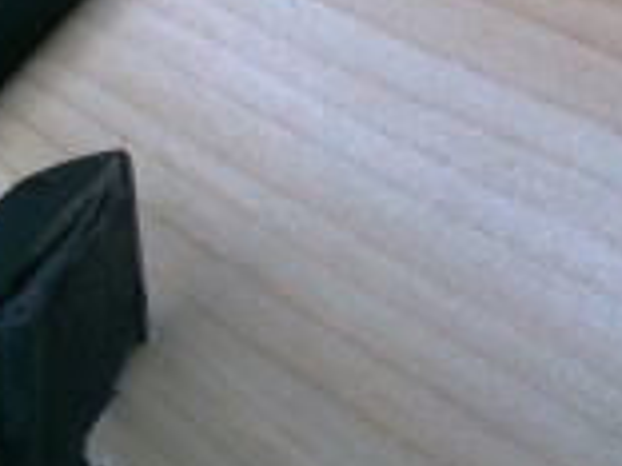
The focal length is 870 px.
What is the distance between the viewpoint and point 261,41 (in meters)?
0.120

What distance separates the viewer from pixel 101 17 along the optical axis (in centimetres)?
12.4

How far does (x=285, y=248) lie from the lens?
0.355 ft

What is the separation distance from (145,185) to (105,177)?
29mm

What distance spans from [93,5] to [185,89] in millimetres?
21

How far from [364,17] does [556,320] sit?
0.050 meters

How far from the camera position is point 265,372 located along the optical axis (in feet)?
0.336

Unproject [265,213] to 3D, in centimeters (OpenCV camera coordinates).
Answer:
(-0.5, -0.3, 11.0)

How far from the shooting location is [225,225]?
0.110 m

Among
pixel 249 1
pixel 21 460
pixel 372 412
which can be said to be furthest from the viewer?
pixel 249 1

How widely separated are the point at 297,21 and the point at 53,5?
0.034 m

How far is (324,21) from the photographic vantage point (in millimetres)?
121

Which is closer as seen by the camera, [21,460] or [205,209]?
[21,460]

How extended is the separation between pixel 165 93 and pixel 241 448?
0.048 metres

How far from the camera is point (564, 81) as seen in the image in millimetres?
114

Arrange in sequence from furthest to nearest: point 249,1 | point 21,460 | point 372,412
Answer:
1. point 249,1
2. point 372,412
3. point 21,460

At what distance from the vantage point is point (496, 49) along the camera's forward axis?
0.383 ft

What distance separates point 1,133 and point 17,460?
0.202ft

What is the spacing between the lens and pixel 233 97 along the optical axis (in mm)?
117

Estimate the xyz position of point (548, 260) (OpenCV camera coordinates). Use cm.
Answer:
(2.9, 0.3, 10.4)

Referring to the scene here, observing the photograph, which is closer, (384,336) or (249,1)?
(384,336)

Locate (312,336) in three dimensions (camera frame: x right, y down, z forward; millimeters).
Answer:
(1, 12, 104)

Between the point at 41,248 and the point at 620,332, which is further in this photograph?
the point at 620,332
